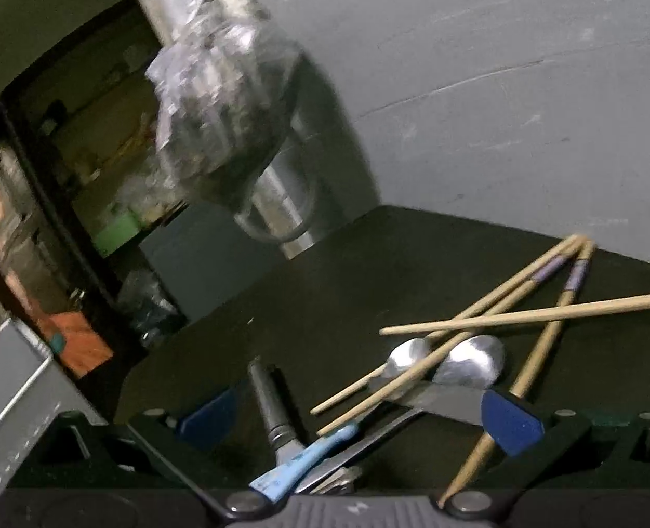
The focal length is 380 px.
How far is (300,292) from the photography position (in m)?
0.440

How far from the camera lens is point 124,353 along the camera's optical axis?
1499 mm

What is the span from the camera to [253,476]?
8.58 inches

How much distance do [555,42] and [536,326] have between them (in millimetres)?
182

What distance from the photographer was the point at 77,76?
162.5cm

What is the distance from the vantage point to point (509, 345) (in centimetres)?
20.6

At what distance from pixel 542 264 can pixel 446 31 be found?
0.201m

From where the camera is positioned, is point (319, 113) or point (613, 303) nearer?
point (613, 303)

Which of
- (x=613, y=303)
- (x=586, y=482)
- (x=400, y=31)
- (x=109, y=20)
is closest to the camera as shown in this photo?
(x=586, y=482)

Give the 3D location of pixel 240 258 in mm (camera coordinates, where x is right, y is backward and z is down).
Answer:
(-265, -1198, -21)

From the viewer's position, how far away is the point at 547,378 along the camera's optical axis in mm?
170

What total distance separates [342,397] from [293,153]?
22.31 inches

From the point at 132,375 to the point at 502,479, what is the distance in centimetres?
56.6

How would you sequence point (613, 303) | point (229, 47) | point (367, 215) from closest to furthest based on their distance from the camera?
1. point (613, 303)
2. point (229, 47)
3. point (367, 215)

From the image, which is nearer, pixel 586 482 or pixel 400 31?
pixel 586 482

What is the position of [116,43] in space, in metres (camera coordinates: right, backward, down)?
(-1.167, -1.639, -1.225)

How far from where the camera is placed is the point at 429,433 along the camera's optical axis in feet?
0.601

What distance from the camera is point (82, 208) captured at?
5.759ft

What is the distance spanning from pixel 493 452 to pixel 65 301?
1.723 meters

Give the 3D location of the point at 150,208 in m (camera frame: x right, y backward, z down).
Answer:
(-0.923, -1.884, -0.306)

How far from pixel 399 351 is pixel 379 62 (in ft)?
1.017

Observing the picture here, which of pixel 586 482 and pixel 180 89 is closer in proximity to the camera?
pixel 586 482

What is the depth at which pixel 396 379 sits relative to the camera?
0.216 m
